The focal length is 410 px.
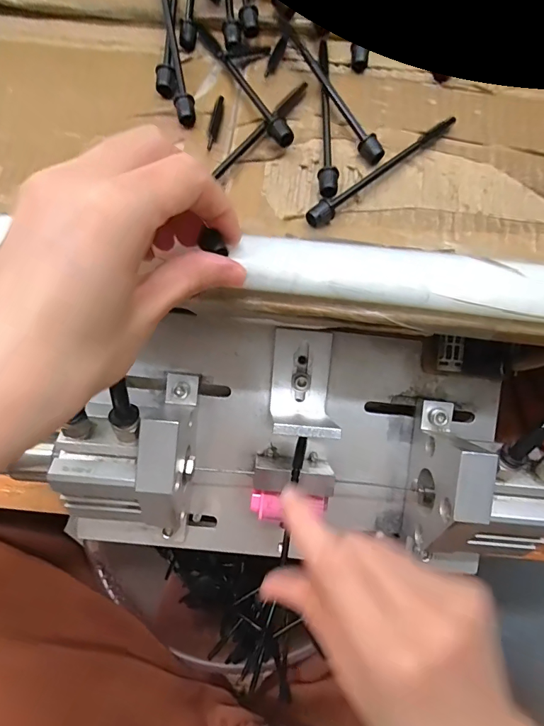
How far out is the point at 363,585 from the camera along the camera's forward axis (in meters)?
0.16

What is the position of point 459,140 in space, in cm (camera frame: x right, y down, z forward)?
(10.1, -12.0, 22.0)

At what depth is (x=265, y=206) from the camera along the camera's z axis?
0.21 meters

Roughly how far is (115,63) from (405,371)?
0.850 ft

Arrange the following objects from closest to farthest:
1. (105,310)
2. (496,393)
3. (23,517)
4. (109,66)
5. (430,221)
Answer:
(105,310), (430,221), (109,66), (496,393), (23,517)

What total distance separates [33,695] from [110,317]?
0.41 metres

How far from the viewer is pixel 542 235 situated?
0.676 ft

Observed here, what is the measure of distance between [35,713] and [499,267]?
49.2 cm

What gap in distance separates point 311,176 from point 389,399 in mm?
150

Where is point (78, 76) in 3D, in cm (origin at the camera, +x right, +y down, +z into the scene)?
(-11.1, -16.5, 23.6)

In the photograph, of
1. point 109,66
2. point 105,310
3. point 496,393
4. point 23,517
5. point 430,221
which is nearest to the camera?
point 105,310

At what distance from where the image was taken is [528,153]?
0.718 ft

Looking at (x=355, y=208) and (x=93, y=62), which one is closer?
(x=355, y=208)

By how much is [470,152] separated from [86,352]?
218 mm

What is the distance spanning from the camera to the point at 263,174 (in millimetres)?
215

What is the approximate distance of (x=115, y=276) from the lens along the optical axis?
128 millimetres

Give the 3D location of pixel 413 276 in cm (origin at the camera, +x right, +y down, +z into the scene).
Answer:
(6.4, -3.9, 18.5)

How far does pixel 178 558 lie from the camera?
0.51 metres

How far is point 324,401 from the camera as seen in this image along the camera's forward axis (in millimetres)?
274

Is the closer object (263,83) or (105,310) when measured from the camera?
(105,310)

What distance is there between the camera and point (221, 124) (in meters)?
0.22

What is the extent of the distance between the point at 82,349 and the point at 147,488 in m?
0.10
